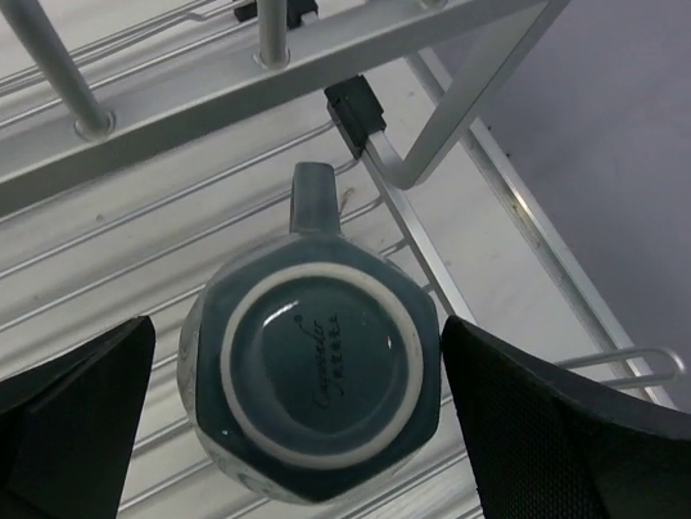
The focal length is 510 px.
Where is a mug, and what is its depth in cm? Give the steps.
Position in the image: (310, 346)
Edges: (232, 261), (391, 473)
Span in the image = √((391 - 232)² + (473 - 261)²) = 265 px
True span ≈ 6.3 cm
Distance from the camera = focal length · true span / span in the image = 510 · 6.3 / 265 = 12.1 cm
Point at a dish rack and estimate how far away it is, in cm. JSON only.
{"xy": [41, 226], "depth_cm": 28.3}
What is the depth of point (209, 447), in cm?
12.2
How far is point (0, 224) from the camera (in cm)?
28.3
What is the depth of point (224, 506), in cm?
25.2
